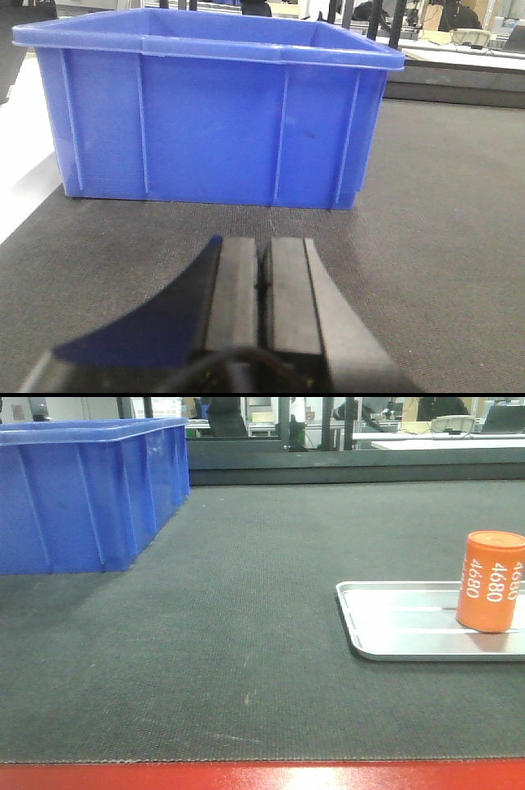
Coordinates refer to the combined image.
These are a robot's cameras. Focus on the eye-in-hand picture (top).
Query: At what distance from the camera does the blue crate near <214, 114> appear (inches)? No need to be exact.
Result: 15in.
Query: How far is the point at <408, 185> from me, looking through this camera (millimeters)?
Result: 531mm.
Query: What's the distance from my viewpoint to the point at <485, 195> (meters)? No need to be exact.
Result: 0.52m.
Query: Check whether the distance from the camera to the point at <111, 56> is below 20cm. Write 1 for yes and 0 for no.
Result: 0
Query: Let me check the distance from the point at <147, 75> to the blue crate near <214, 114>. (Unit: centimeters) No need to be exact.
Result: 7cm.
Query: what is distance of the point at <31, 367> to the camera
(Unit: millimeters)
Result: 235mm.
